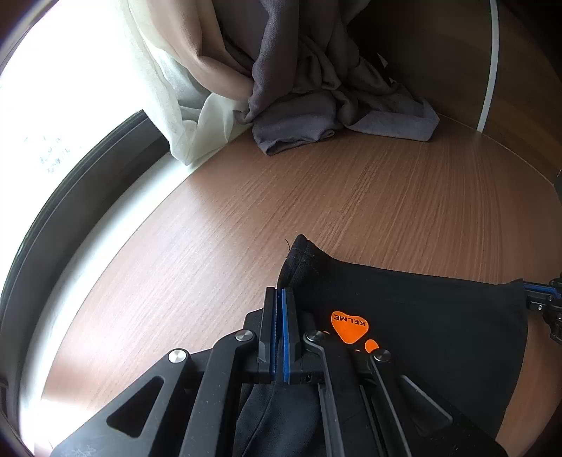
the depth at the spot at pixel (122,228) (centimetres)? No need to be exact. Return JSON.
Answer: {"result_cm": 23}
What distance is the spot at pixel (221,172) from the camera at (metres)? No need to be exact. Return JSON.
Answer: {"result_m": 0.25}
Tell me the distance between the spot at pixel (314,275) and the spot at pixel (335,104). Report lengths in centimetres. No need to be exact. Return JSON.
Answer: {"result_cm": 24}
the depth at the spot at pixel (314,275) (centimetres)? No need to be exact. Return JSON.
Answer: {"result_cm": 15}
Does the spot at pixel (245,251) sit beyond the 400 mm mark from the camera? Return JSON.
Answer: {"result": false}
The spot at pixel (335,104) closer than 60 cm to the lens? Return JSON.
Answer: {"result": true}
